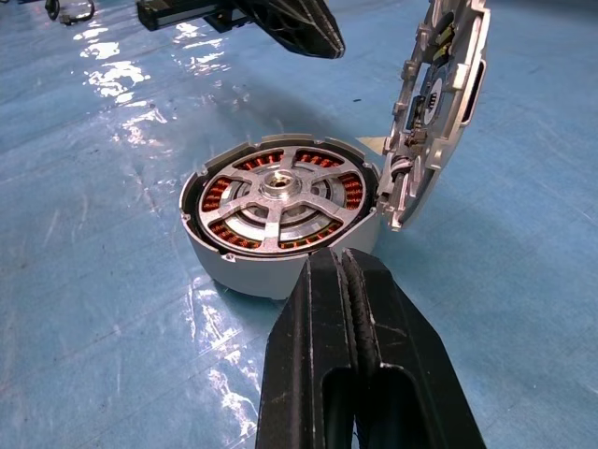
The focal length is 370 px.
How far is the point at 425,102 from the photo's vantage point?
0.449ft

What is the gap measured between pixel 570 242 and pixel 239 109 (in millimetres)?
252

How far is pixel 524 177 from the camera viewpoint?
208 millimetres

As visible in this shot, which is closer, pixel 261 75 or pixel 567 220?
pixel 567 220

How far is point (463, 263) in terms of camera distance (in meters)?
0.17

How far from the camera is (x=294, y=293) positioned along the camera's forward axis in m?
0.08

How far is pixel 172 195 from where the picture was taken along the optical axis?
0.798 feet

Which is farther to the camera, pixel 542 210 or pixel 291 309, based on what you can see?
pixel 542 210

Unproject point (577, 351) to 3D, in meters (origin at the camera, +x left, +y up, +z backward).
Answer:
(-0.109, -0.048, -0.141)

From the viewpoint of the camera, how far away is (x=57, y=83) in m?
0.41

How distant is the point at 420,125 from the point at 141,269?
157 millimetres

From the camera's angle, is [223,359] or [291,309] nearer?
[291,309]

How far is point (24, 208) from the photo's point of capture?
0.26 metres

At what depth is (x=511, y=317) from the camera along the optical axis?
0.504ft

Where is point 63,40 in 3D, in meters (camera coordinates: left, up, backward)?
(0.336, 0.271, -0.531)

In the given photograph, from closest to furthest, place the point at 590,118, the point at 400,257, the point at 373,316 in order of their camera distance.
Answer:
the point at 373,316, the point at 400,257, the point at 590,118

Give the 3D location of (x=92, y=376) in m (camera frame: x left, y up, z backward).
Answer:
(0.087, -0.065, -0.159)

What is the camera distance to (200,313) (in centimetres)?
17.5

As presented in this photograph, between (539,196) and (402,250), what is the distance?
8.4cm

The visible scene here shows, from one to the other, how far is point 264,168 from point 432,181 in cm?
10.2

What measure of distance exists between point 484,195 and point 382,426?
0.17 meters

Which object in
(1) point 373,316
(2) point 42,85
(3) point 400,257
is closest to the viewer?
(1) point 373,316

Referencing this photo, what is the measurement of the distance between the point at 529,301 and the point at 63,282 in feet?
0.76
